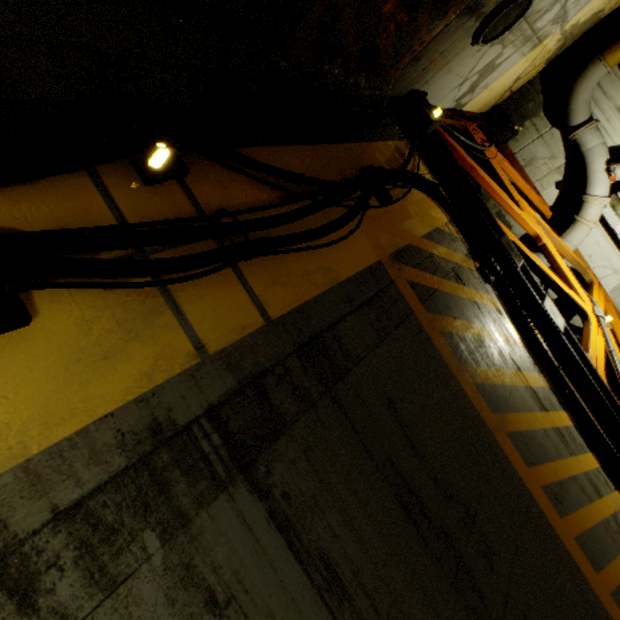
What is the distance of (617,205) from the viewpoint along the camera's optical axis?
827 centimetres

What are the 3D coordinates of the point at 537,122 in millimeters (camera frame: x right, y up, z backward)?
(5165, 4266, -8813)

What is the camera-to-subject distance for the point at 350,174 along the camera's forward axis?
3.59 m

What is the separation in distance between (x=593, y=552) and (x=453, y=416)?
184 centimetres

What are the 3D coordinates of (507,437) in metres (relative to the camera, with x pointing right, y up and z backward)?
(1.58, -1.00, -3.37)

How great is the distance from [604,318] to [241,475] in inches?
307

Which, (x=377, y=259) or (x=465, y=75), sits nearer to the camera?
(x=377, y=259)

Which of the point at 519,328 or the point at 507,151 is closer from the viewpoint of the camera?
the point at 519,328

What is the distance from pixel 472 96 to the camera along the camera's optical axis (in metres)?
7.33

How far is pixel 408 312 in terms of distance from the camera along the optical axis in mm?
3226

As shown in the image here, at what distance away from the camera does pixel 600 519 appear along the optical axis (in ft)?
12.5

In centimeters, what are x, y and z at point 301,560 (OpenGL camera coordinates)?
(-2, -101, -188)

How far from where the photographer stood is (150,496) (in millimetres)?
1625

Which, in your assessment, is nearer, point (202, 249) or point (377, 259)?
point (202, 249)

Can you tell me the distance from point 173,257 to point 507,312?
3.80 meters

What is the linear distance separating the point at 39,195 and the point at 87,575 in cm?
137

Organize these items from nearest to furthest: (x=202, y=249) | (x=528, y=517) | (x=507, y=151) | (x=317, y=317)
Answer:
(x=202, y=249), (x=317, y=317), (x=528, y=517), (x=507, y=151)

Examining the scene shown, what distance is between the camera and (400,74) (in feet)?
15.5

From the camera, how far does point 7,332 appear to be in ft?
5.07

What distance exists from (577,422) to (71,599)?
464cm

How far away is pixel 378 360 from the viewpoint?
2.75 m

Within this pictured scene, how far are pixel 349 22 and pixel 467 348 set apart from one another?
289cm

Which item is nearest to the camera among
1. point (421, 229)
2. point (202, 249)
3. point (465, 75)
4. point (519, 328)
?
point (202, 249)
